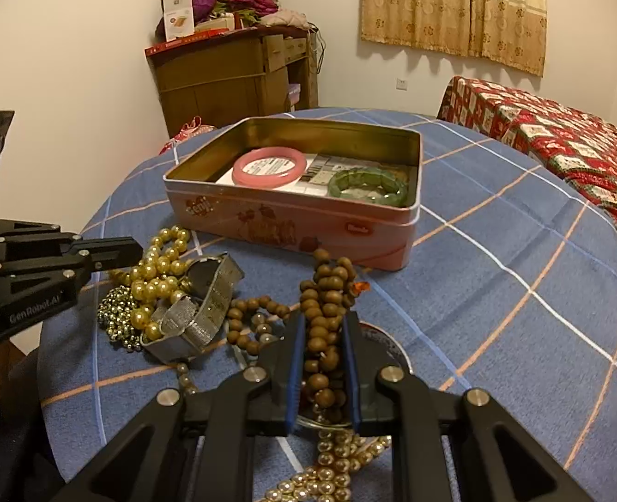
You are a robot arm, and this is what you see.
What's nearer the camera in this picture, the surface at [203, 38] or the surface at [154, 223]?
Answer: the surface at [154, 223]
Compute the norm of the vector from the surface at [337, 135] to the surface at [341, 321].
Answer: 23.4 cm
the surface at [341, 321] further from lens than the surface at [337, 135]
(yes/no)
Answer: no
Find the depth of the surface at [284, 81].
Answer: 123.3 cm
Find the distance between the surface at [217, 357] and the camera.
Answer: 14.4 cm
